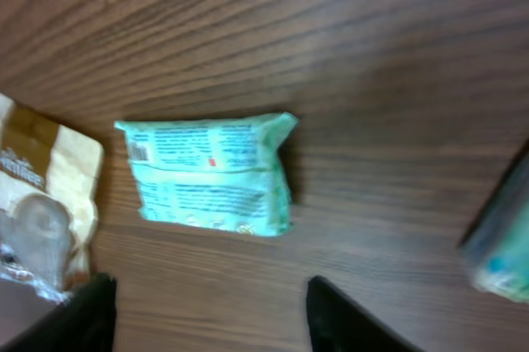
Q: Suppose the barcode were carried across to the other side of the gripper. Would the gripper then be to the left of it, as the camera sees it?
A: yes
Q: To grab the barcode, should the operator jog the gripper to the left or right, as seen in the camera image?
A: left
